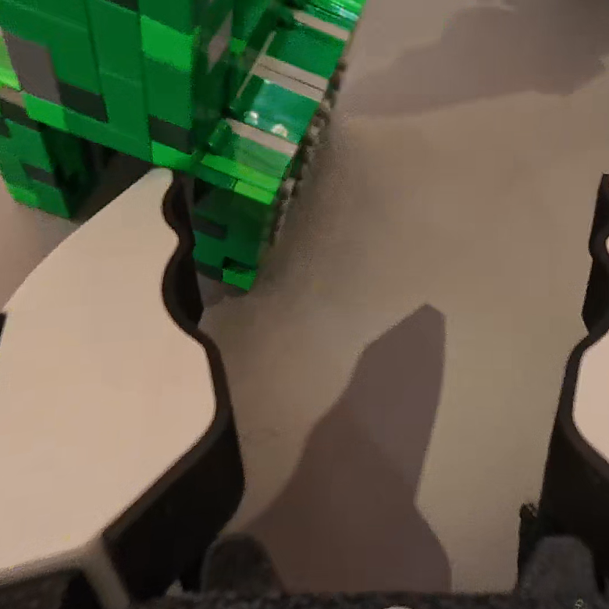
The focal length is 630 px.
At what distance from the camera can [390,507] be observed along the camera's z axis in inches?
6.33

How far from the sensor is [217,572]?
0.212ft

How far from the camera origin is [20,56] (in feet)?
0.361

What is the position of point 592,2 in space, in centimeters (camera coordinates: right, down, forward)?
(11.9, -12.5, 22.9)

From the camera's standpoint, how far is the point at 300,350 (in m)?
0.169

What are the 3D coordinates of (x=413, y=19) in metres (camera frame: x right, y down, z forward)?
(0.040, -0.104, 0.210)

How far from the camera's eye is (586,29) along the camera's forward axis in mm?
224

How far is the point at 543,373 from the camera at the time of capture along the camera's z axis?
0.580 ft

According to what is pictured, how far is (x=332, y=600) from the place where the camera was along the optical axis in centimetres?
5.7

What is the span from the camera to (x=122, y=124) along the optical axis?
0.117m

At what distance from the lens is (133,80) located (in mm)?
105
